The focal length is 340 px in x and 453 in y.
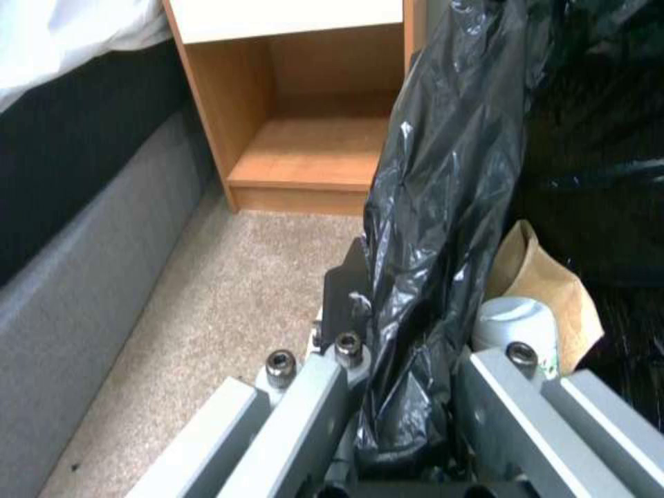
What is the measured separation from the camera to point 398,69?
801 mm

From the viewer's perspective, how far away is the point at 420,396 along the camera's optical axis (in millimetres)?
85

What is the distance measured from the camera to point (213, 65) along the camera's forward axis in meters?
0.631

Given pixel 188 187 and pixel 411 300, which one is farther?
pixel 188 187

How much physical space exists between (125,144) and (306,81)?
0.471 metres

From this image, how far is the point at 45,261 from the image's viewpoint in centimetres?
42.7

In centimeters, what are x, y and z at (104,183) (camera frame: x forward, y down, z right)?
(50.9, -8.0, -34.4)

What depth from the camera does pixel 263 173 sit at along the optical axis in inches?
27.37

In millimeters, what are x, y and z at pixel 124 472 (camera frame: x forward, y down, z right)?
(443, 218, -274)

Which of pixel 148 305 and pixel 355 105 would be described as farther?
pixel 355 105

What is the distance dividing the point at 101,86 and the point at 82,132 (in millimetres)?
59

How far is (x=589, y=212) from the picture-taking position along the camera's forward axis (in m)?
0.218

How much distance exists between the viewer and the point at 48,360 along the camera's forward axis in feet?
1.433

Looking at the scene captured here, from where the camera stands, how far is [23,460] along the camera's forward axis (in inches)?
16.48

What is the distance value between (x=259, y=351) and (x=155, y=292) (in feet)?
0.837

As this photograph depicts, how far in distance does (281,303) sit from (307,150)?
0.274m

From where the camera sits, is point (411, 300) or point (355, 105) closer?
point (411, 300)

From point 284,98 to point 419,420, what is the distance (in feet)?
2.882

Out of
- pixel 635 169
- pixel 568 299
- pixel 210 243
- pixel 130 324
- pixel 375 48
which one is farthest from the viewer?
pixel 375 48

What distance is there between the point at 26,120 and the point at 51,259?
0.429ft

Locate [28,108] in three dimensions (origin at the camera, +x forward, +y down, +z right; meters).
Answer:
(0.385, -0.127, -0.349)

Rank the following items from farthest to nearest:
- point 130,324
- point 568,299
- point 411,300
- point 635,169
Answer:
point 130,324 > point 568,299 > point 635,169 > point 411,300

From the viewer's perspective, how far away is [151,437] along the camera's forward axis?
467 mm
